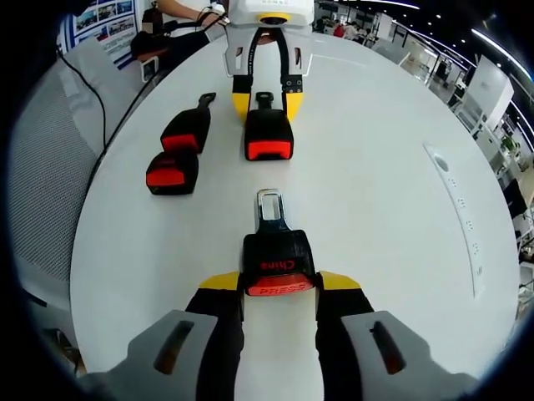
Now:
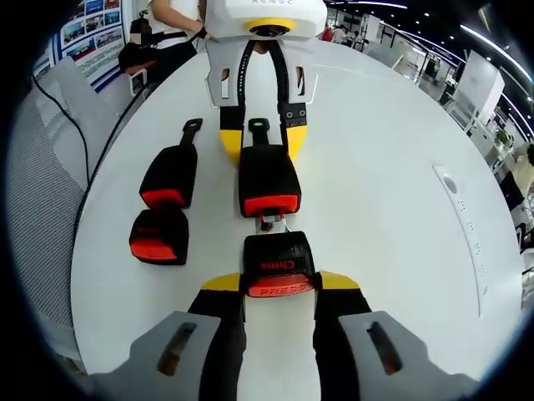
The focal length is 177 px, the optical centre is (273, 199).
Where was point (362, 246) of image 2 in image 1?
[348, 192]
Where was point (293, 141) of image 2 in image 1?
[291, 104]
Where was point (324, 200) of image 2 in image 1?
[314, 154]
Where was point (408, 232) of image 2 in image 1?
[394, 191]
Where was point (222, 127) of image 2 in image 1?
[234, 91]
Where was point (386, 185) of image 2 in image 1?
[374, 151]
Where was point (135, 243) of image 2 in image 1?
[151, 173]
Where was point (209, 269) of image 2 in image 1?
[212, 198]
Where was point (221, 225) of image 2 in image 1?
[226, 166]
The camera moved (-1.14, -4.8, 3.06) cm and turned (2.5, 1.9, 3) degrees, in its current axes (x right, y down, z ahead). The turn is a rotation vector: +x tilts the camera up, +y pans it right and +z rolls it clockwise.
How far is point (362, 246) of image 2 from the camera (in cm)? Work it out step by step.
Match in image 1: (348, 192)
Lens distortion: too large to triangulate
Depth ≈ 15.0 cm
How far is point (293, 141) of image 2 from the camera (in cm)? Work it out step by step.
Match in image 1: (291, 104)
Lens distortion: too large to triangulate
Depth ≈ 16.7 cm
